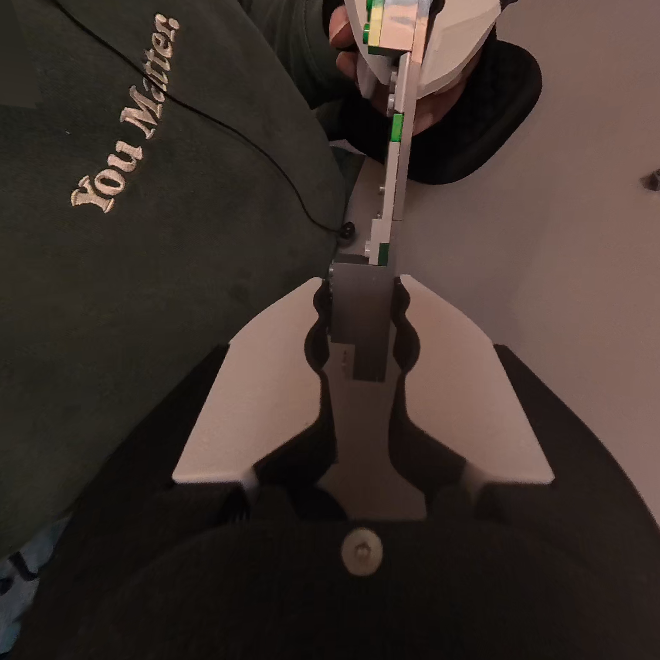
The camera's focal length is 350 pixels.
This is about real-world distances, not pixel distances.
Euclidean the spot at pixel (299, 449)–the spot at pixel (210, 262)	17.8 cm
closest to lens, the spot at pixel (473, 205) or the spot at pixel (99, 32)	The spot at pixel (99, 32)
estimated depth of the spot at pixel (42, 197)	16.8 cm
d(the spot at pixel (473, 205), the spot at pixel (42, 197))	25.1 cm
